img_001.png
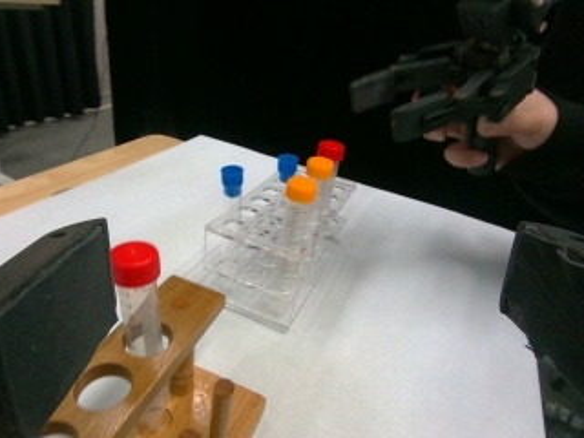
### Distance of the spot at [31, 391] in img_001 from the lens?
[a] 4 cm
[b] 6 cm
b

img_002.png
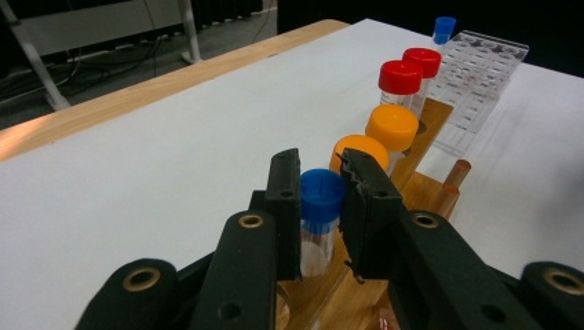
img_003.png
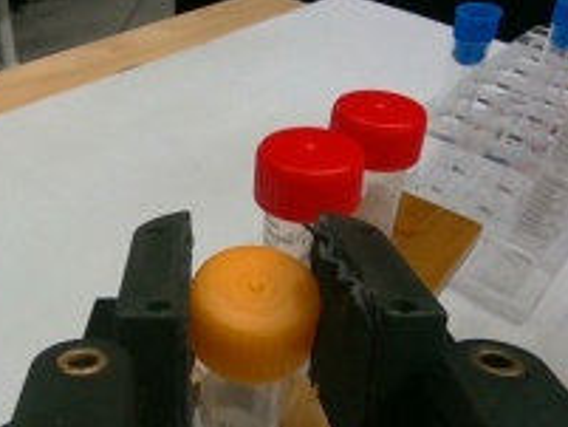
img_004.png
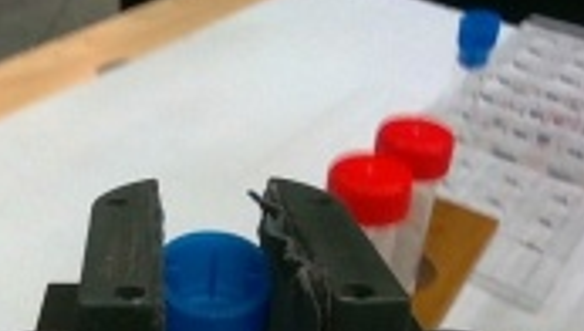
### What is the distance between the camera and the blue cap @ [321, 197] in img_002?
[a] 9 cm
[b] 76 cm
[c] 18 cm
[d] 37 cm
a

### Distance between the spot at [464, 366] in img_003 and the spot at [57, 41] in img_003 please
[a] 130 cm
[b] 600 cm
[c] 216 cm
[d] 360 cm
c

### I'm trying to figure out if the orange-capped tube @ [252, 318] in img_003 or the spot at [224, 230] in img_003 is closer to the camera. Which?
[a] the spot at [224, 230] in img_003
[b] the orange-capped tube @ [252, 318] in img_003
b

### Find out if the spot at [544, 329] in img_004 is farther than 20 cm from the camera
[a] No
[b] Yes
b

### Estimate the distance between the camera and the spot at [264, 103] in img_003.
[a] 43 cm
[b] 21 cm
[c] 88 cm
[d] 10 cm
a

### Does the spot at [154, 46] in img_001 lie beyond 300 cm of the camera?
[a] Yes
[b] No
b

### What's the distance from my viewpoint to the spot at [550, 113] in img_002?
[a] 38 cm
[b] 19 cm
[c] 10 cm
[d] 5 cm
a

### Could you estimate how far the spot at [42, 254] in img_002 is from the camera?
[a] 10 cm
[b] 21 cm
b

